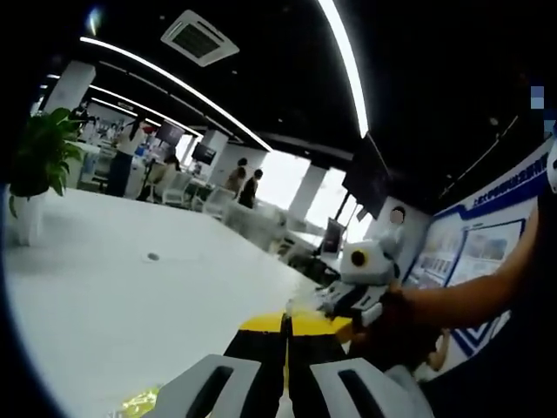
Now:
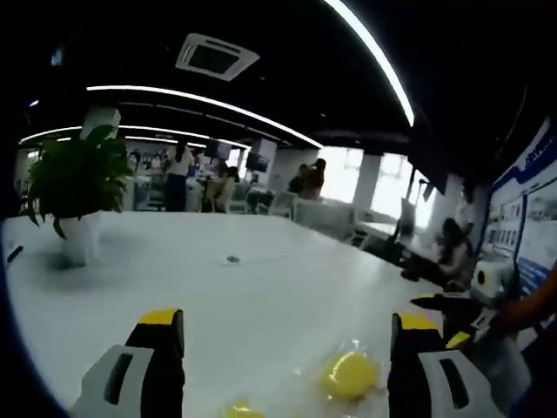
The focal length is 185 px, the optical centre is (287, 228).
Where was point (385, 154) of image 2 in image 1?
[331, 169]
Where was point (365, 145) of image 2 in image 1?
[314, 157]
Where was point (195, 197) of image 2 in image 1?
[137, 178]
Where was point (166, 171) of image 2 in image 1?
[116, 147]
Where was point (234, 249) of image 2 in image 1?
[157, 245]
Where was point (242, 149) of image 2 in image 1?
[194, 136]
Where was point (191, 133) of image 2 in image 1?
[151, 109]
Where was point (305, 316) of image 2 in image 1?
[209, 320]
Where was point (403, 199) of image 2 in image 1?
[330, 219]
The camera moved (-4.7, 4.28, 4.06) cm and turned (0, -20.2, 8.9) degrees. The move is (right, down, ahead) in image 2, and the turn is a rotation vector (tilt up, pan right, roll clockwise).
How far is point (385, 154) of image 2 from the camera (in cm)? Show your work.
In image 1: (331, 169)
Lens distortion: too large to triangulate
Estimated depth ≈ 417.9 cm
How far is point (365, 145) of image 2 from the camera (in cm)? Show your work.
In image 1: (314, 157)
Lens distortion: too large to triangulate
Estimated depth ≈ 447.8 cm
